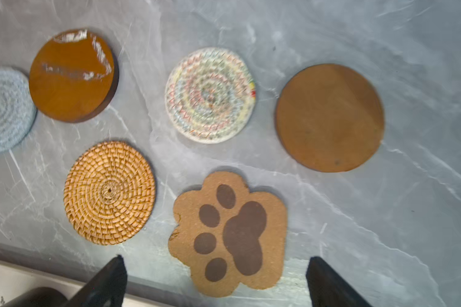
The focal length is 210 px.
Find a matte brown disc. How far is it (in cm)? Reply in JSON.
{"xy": [329, 117], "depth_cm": 21.7}
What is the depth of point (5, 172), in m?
0.252
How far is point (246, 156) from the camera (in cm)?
23.0
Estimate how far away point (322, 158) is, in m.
0.213
